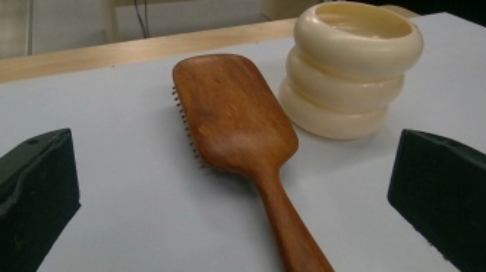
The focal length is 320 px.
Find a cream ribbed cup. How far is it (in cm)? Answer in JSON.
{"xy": [357, 48], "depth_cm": 23.8}
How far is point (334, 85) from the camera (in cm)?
26.1
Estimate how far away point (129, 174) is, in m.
0.26
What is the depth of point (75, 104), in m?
0.33
